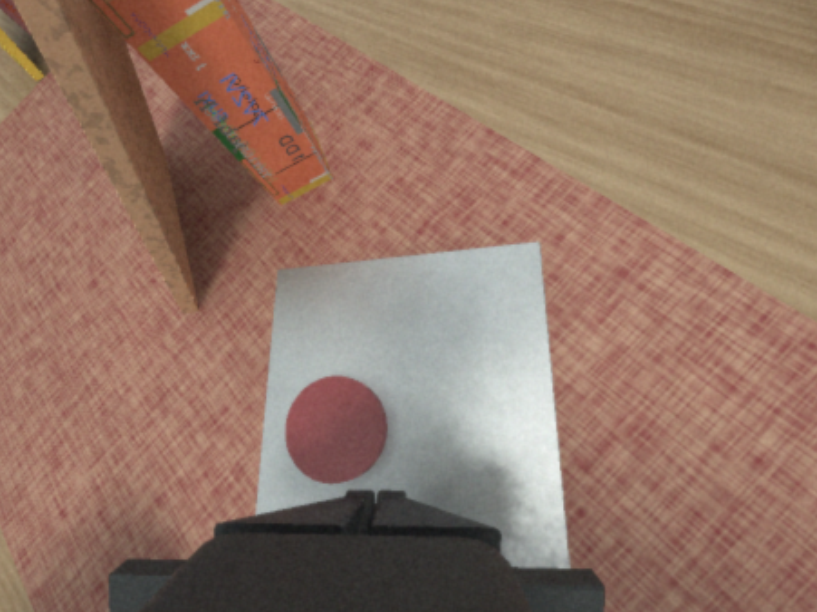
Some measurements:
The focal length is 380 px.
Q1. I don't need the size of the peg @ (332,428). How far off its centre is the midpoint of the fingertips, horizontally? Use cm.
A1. ~4 cm

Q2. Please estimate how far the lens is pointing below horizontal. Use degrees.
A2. ~67 degrees

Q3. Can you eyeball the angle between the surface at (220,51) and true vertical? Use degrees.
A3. ~0 degrees

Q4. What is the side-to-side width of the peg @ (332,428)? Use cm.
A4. ~4 cm

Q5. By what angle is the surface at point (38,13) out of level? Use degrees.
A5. ~90 degrees

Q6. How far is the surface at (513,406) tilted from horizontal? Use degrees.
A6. ~0 degrees

